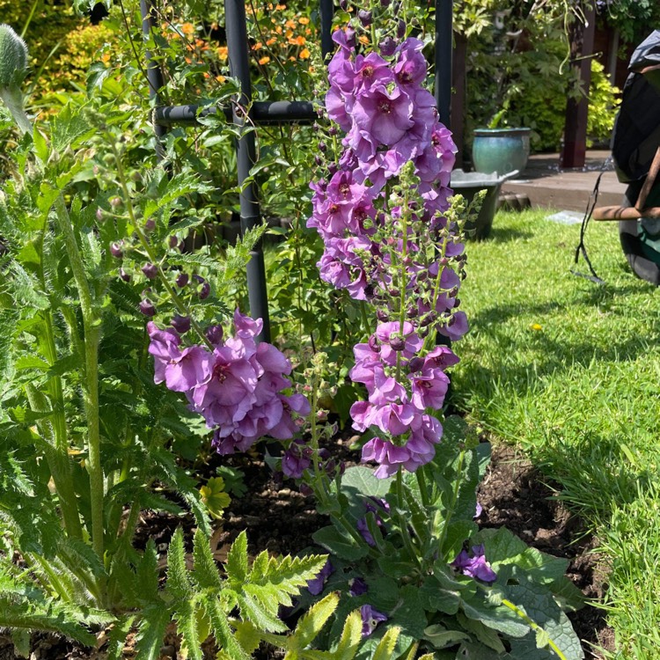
Question: how long the metal rod @ (256, 113) is?
[A] 125 cm
[B] 84 cm
[C] 38 cm
[D] 56 cm
Answer: C

Question: Find the distance between the metal rod @ (256, 113) and the camera.
[A] 123 cm
[B] 243 cm
Answer: B

